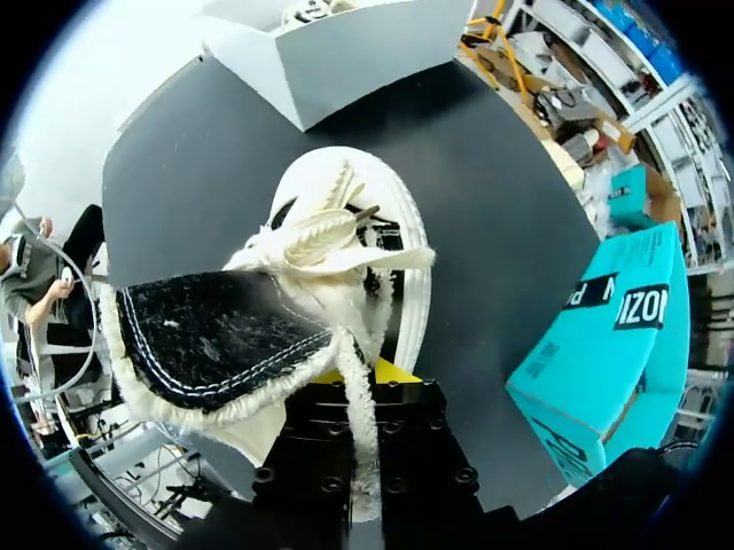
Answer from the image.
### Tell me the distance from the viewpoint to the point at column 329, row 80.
about 19.8 cm

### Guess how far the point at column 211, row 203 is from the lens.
about 24.1 cm

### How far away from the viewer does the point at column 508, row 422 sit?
about 22.4 cm

